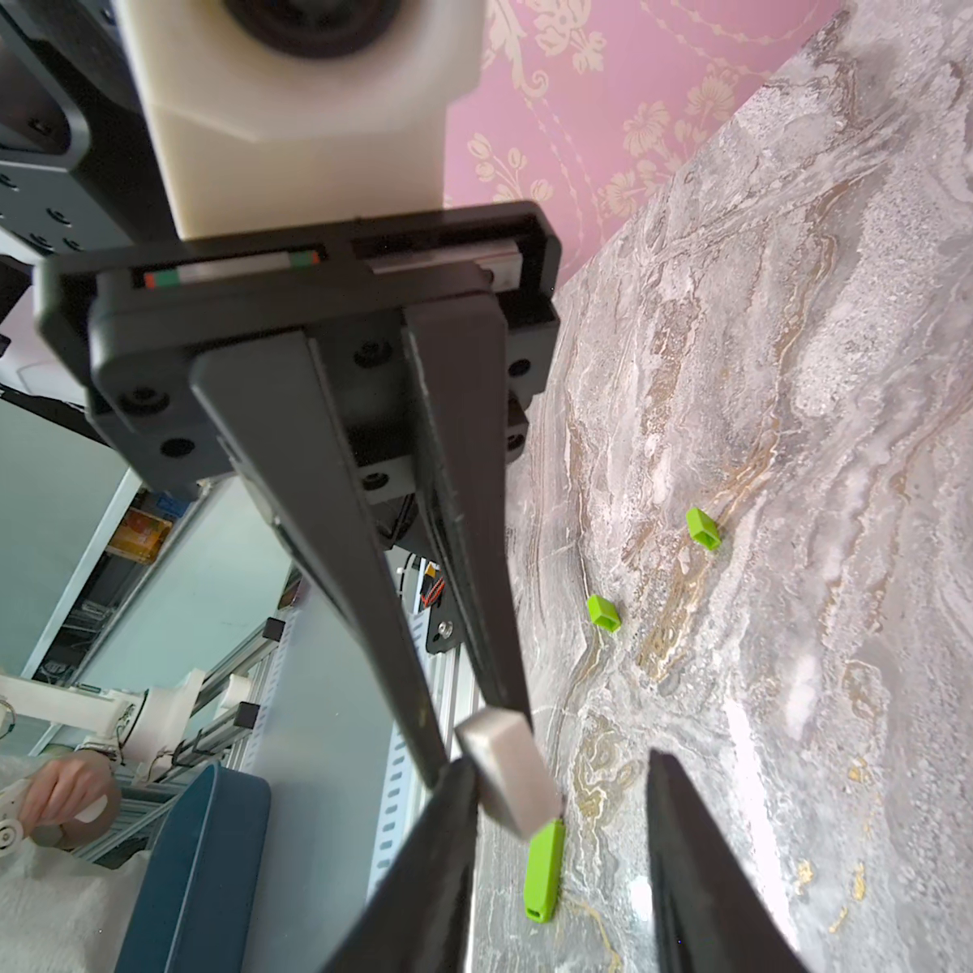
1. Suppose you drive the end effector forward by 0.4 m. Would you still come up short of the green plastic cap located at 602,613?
no
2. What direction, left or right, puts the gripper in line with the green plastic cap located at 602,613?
With respect to the fingers, the green plastic cap located at 602,613 is located on the right.
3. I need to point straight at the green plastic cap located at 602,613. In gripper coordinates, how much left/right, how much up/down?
In gripper coordinates, pointing the fingers straight at the green plastic cap located at 602,613 calls for a shift of 0.025 m to the right and 0.126 m down.
